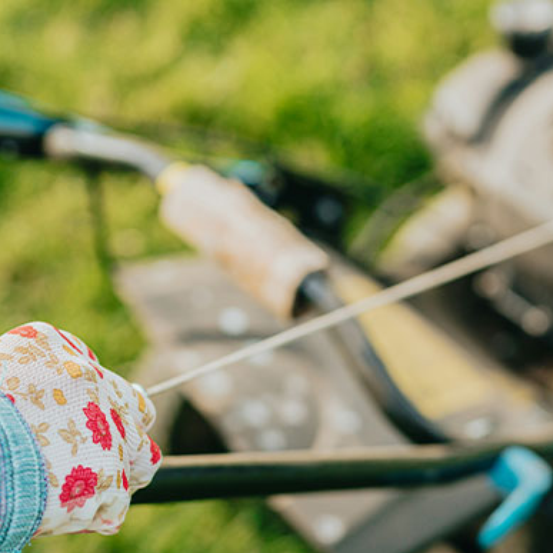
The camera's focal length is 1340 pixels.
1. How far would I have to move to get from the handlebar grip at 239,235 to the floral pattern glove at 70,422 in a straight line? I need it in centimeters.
roughly 27.6 cm
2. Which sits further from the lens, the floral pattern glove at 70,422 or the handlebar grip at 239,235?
the handlebar grip
